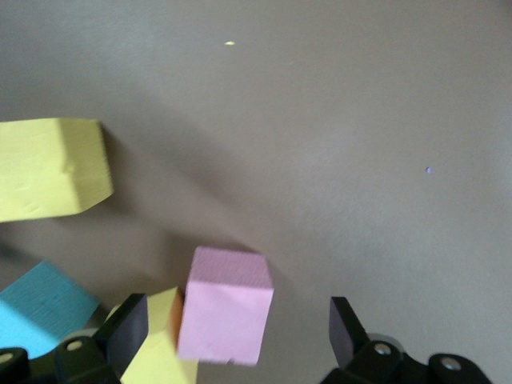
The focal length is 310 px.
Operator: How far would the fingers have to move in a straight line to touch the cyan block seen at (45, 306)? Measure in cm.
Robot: Something like 15.9 cm.
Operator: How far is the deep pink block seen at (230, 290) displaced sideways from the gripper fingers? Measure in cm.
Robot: About 0.9 cm left, I think.
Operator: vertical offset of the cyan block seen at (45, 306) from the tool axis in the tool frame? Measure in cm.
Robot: It's 2.4 cm down.
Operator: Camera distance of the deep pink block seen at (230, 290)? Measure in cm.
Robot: About 21.3 cm from the camera.
